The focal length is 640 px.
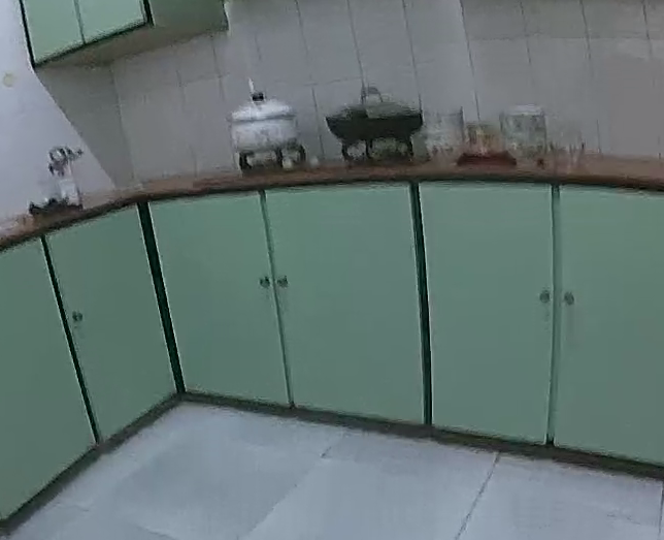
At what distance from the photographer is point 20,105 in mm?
2178

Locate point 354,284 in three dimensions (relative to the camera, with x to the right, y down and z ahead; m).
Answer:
(0.061, 0.039, 1.775)

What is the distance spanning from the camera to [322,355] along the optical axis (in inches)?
74.39

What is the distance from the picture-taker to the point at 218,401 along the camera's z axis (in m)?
2.19

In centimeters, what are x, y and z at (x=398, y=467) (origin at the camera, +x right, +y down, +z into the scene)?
(19.2, 53.1, 168.5)

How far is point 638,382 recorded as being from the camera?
4.774 ft

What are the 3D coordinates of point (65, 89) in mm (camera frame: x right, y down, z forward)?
(-1033, -790, 2377)

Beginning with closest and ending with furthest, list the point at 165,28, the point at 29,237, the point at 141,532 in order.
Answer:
1. the point at 141,532
2. the point at 29,237
3. the point at 165,28

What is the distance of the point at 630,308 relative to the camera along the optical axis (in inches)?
56.19

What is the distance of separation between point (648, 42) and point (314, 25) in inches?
43.90

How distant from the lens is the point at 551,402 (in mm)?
1590

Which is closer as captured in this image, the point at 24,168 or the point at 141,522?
the point at 141,522

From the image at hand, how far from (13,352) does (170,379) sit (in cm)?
69.6

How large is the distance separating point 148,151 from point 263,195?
1033 mm

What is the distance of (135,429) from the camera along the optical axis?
2035mm

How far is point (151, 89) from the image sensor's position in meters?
2.54

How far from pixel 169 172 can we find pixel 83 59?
0.61m

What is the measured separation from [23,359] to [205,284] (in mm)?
646

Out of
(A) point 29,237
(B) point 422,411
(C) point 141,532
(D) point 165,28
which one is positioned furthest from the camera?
(D) point 165,28

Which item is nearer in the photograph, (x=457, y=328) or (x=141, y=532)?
(x=141, y=532)

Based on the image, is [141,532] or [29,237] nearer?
[141,532]

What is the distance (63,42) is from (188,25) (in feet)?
1.55

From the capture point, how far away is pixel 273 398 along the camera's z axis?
6.642 feet
